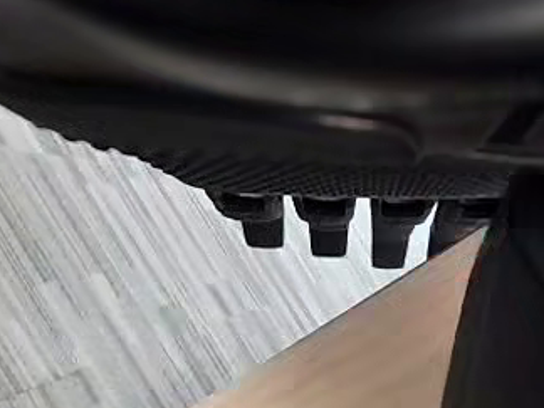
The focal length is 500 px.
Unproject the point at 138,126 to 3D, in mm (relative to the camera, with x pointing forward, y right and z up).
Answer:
(68, -16, 9)

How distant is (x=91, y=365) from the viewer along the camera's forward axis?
96.9 cm

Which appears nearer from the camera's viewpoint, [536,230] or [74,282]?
[536,230]

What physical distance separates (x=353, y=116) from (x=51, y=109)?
0.036 m

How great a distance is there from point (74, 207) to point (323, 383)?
1130mm

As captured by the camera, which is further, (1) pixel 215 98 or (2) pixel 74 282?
(2) pixel 74 282

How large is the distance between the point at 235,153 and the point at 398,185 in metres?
0.024

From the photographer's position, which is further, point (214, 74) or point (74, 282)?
point (74, 282)

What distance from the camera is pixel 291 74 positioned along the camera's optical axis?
0.056m

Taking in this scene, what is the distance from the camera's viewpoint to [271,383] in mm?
135

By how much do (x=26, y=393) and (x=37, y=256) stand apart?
0.890 feet

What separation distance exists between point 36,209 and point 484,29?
115.7 cm

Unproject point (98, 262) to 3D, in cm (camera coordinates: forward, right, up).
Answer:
(112.7, -35.7, -12.9)

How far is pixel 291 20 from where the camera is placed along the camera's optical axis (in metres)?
0.052

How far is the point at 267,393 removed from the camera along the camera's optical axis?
0.135 meters

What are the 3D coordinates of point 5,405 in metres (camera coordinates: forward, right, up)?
(0.838, -0.413, -0.320)

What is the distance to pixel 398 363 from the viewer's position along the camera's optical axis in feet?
0.363

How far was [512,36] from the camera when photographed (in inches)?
1.84

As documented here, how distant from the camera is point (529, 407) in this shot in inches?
1.81

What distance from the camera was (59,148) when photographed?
124.8cm

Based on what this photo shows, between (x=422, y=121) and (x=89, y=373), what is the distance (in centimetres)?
101.9
